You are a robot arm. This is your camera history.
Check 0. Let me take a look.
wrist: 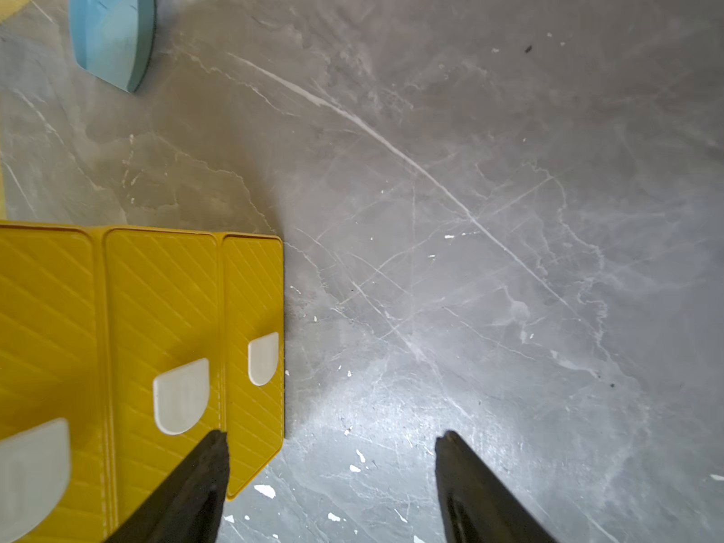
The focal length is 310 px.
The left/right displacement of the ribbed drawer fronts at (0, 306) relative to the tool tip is 12.8cm to the left.
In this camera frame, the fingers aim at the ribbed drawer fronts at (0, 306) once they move up.
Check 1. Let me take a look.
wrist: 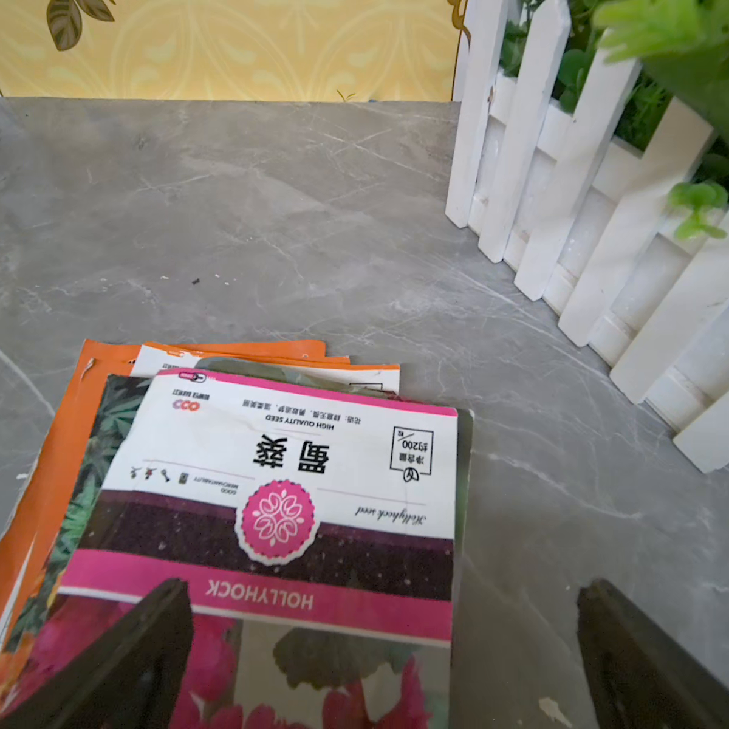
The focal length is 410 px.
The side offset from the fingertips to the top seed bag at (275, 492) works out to 3.6cm to the left.
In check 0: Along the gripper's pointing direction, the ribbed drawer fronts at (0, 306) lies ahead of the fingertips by 3.7cm.
